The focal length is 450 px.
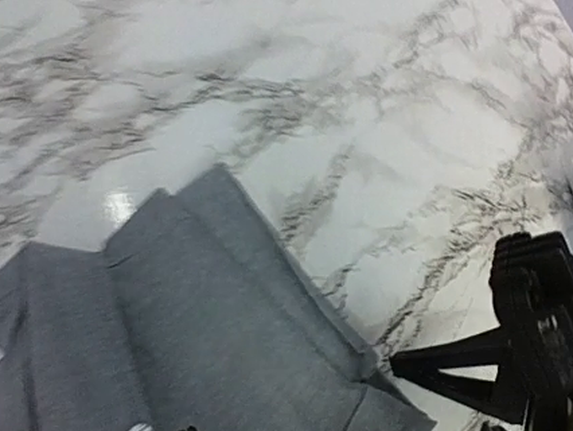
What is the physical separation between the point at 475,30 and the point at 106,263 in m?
0.364

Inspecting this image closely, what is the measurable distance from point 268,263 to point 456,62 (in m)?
0.241

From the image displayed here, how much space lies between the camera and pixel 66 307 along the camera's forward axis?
0.664 feet

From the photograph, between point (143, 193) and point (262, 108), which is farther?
point (262, 108)

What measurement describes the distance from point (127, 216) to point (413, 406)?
20.5 cm

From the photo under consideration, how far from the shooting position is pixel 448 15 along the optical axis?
1.202ft

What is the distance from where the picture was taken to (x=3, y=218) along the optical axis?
0.758 ft

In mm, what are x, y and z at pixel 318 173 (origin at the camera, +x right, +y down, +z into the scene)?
(20, -27, 293)

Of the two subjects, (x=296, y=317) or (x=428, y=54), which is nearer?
(x=296, y=317)

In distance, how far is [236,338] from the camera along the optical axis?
0.230 meters

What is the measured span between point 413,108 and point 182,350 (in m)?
0.237

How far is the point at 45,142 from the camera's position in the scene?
247mm

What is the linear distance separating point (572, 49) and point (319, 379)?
17.87 inches

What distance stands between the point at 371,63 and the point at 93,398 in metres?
0.286

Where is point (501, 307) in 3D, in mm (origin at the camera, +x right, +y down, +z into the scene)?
(63, 28, 122)

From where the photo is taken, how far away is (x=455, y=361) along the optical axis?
20.5 cm

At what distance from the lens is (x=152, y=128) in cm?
26.8

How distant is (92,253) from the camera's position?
227 mm

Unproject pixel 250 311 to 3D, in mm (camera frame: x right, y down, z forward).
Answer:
(-19, 51, 239)

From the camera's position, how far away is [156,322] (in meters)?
0.219

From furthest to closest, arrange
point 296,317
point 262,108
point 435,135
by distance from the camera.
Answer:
point 435,135 → point 262,108 → point 296,317

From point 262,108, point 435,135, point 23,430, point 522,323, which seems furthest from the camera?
point 435,135

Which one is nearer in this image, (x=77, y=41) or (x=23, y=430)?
(x=23, y=430)
